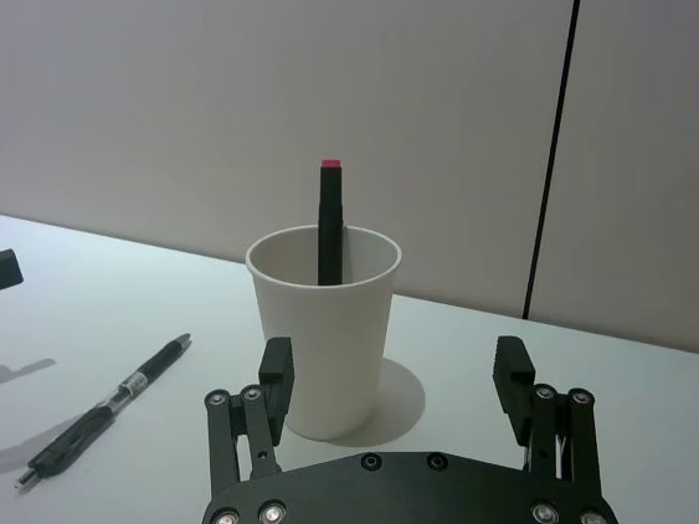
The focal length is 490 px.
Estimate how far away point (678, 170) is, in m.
0.343
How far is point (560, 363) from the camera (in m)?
0.369
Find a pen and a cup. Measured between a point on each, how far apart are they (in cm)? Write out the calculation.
Pen: at (70, 445), depth ≈ 27.7 cm
Cup: at (334, 324), depth ≈ 25.1 cm
Gap in the image plane ≈ 17.0 cm
Depth gap = 27.7 - 25.1 = 2.6 cm
Distance = √(gap in the image plane² + depth gap²) = √(17.0² + 2.6²) = 17.2 cm
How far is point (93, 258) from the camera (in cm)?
52.8
